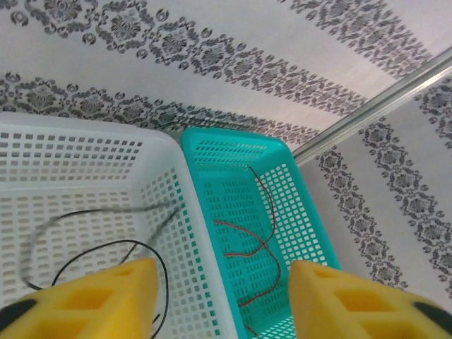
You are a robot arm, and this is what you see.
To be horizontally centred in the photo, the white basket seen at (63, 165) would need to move right.
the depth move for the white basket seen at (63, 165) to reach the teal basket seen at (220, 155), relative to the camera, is farther
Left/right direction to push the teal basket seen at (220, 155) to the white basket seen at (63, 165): left.
